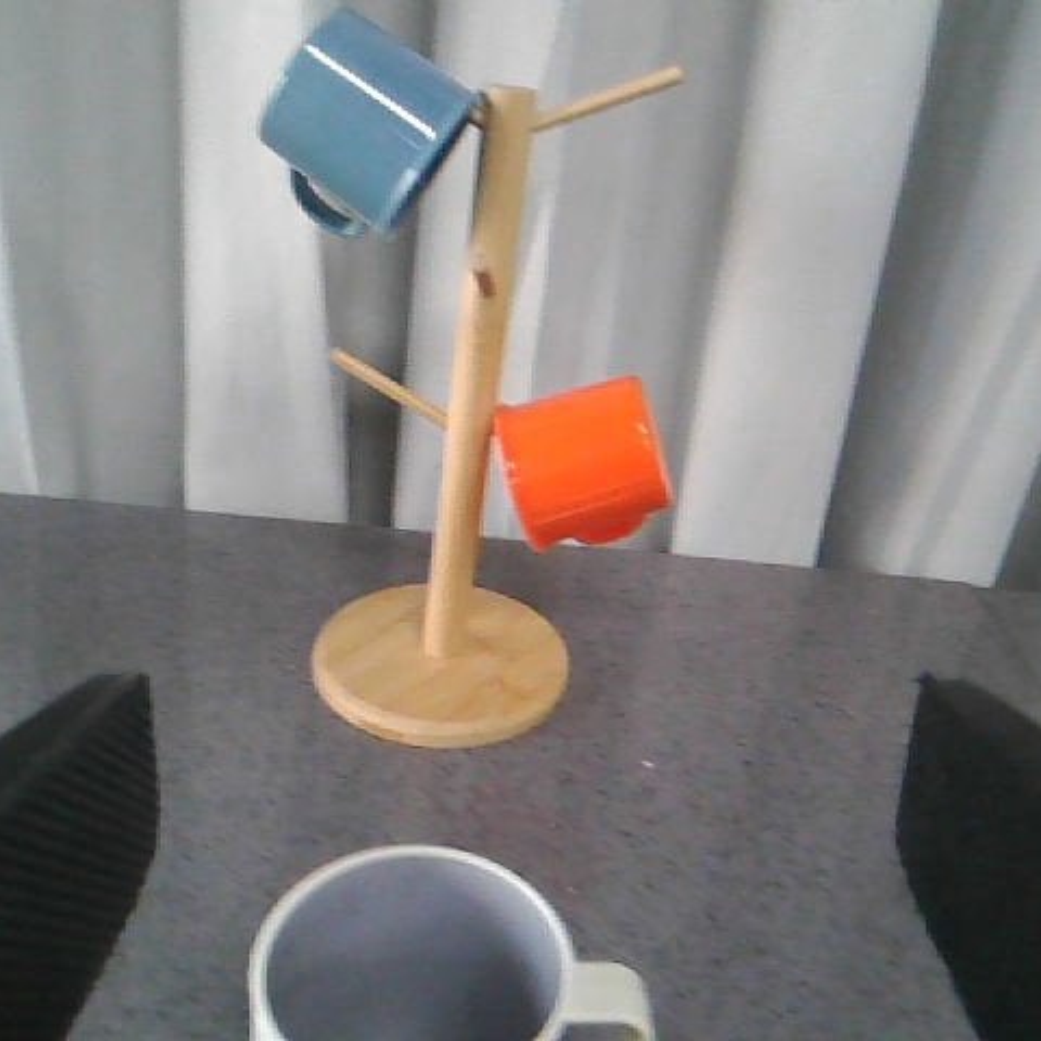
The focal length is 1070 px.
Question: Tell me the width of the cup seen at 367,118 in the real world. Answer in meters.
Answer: Approximately 0.068 m.

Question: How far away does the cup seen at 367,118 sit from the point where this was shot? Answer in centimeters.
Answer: Approximately 41.9 cm.

